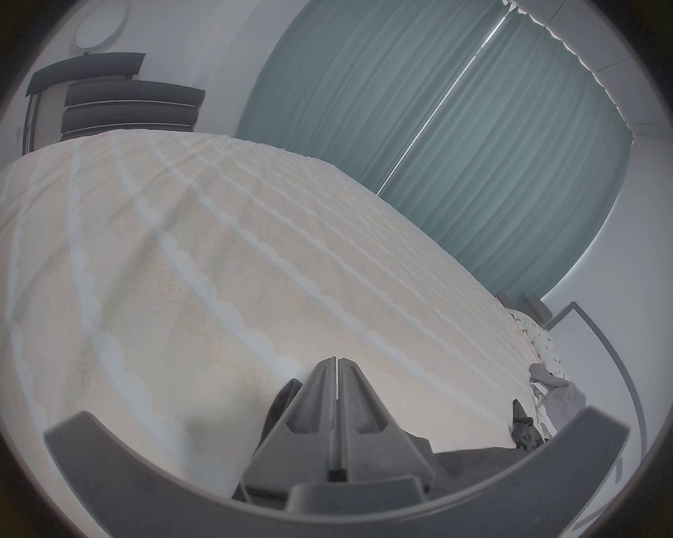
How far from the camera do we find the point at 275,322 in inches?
5.23

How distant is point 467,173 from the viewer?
101.9 cm

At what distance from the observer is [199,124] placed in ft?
3.709

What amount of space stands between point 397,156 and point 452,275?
1020 millimetres

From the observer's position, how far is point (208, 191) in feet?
0.668

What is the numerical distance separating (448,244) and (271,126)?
6.166 ft

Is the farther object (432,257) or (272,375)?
(432,257)

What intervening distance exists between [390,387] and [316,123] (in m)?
1.729

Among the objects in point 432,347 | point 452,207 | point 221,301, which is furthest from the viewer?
point 452,207

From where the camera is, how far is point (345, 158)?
1.297m

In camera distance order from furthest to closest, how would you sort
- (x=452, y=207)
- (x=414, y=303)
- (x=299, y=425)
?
(x=452, y=207), (x=414, y=303), (x=299, y=425)

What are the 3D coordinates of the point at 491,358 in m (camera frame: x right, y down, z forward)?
(0.336, 0.192, 0.291)

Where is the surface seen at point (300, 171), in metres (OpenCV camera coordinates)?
(-0.108, -0.303, 0.516)

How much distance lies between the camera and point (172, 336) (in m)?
0.083

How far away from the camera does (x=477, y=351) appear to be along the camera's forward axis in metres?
0.275

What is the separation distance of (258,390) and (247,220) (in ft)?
0.599

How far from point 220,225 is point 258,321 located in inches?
4.65

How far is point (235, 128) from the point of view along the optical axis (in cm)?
145.5

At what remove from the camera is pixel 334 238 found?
284 mm

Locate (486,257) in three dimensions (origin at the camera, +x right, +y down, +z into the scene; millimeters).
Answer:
(1195, -96, 1185)

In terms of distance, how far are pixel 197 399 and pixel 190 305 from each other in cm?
6.1

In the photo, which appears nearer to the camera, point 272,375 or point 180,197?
point 272,375

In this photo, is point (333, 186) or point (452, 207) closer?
point (333, 186)
